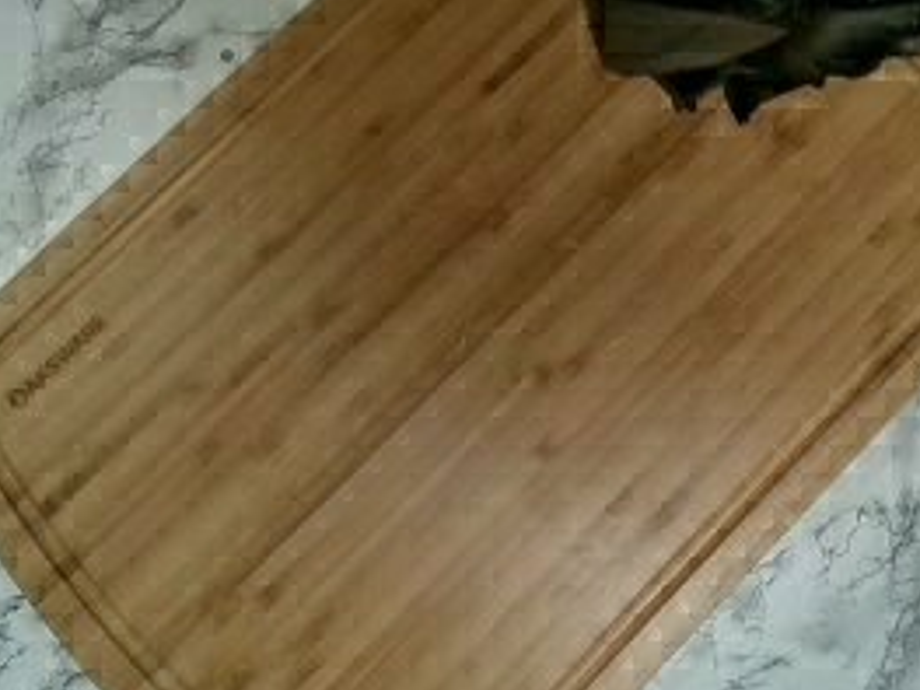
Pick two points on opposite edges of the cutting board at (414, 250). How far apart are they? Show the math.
Physical size ≈ 29.5 cm
Edges: (242, 67), (731, 587)
Size in the image = √((731 - 242)² + (587 - 67)²) = 714 px
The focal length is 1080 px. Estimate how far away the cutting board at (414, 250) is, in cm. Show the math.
Distance from the camera = focal length × physical size / size in the image = 1080 × 29.5 / 714 = 44.6 cm
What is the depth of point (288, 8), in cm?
48.7
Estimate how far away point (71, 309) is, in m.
0.447
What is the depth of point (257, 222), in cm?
44.9
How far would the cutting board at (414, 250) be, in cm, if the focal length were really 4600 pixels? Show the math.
Distance from the camera = focal length × physical size / size in the image = 4600 × 29.5 / 714 = 190.1 cm
